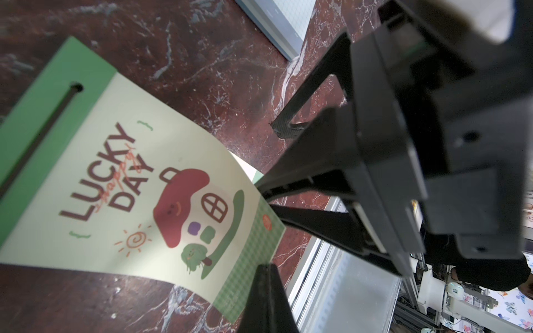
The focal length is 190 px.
Operator: Where does the green header strip seen at (75, 66) sit laterally compared with the fingertips in metres?
Robot: left 0.087
Operator: What is the projected distance from the fingertips to the green header strip seen at (75, 66) along the approach direction in metres? Just the number.
Robot: 0.033
Operator: how far up or down should you move the gripper, in its own frame, to line up on the green header strip seen at (75, 66) in metres?
Robot: up 0.088
